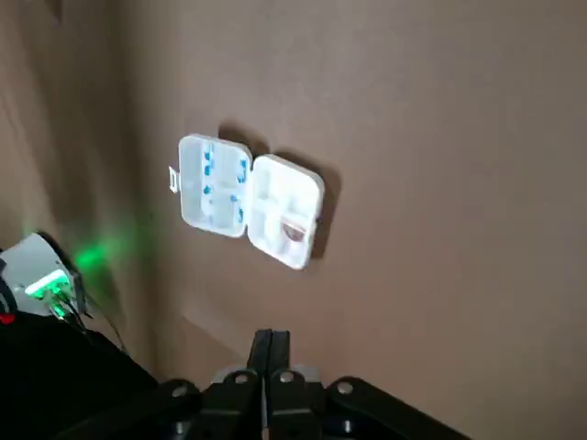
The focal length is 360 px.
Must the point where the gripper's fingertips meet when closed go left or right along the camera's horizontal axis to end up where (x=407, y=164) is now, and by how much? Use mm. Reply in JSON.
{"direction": "right", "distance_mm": 99}

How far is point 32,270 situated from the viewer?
0.761 metres

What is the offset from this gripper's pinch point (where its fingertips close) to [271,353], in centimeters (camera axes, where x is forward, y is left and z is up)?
(-2.8, 0.0, 0.7)

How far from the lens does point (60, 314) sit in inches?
32.13

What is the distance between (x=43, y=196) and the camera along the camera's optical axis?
71.7 centimetres

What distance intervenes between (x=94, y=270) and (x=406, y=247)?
67.7 cm

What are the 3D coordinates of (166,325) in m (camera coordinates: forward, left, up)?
(0.666, 0.241, -0.196)

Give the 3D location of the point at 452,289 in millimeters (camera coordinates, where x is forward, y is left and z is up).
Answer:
(310, -138, -59)

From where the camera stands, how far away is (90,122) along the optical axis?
503 millimetres

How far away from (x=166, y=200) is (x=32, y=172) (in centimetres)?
40.3

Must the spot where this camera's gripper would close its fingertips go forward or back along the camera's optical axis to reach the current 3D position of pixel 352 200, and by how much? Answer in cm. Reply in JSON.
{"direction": "forward", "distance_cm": 16.9}

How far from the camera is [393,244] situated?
32.2 centimetres

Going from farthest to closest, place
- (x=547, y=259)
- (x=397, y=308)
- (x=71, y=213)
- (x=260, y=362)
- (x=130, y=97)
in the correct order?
1. (x=71, y=213)
2. (x=130, y=97)
3. (x=397, y=308)
4. (x=547, y=259)
5. (x=260, y=362)

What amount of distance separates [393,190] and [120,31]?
0.344 meters

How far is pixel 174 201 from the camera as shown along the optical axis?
0.476 meters

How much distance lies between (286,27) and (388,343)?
321 mm

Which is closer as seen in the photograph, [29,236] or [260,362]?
[260,362]

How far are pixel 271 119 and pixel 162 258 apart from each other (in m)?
0.331

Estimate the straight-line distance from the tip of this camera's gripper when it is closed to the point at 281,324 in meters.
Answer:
0.322

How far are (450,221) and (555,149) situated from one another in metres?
0.085

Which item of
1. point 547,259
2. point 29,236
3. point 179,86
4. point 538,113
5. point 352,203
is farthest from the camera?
point 29,236

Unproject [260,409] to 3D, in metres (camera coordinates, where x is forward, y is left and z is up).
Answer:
(0.114, 0.011, -0.060)

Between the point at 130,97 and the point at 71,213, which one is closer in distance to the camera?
the point at 130,97

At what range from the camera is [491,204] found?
10.31 inches

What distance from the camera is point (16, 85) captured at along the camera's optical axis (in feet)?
1.876

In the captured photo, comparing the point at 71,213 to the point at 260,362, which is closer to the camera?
the point at 260,362

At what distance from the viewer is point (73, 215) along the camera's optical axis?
0.674m
